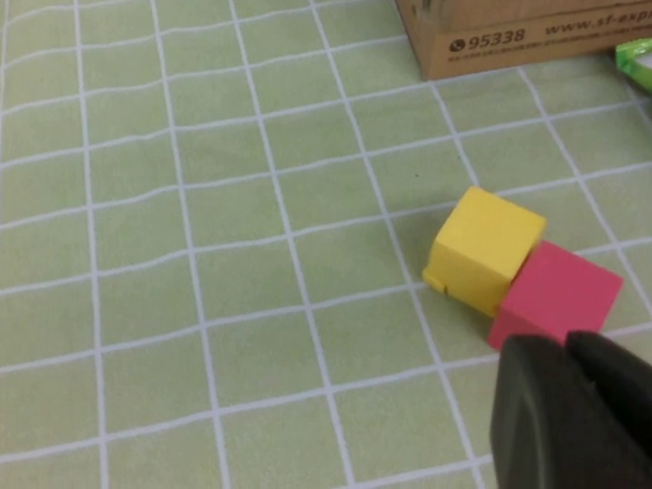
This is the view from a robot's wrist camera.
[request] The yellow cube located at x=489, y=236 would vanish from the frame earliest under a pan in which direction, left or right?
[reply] Left
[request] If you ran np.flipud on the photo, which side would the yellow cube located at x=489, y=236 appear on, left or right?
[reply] Right
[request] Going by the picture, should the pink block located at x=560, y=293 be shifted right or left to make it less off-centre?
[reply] Left
